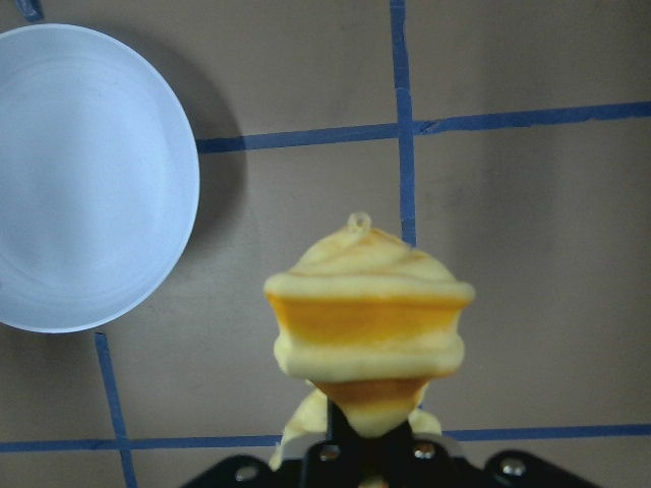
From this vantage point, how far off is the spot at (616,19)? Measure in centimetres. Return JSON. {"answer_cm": 30}
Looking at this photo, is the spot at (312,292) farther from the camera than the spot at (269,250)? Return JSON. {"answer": false}
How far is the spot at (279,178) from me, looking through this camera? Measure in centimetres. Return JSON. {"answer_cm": 34}
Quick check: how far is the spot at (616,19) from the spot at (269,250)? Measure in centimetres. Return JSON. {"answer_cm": 28}
